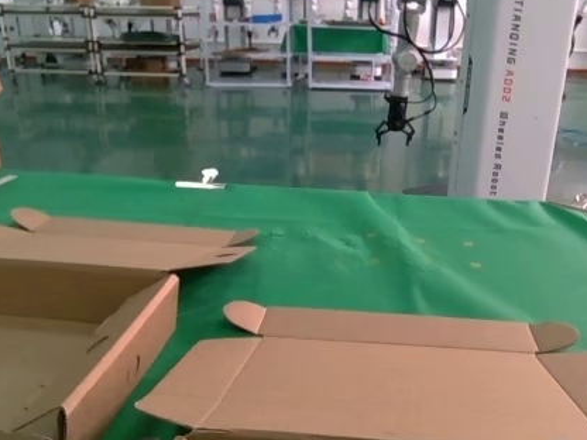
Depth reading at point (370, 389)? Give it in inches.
15.7
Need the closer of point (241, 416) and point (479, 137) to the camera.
point (241, 416)
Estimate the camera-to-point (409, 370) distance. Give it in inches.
17.2
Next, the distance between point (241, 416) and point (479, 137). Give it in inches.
60.1
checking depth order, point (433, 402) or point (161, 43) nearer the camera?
point (433, 402)
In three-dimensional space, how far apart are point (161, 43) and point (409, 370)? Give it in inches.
199.0
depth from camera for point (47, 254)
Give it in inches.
22.7
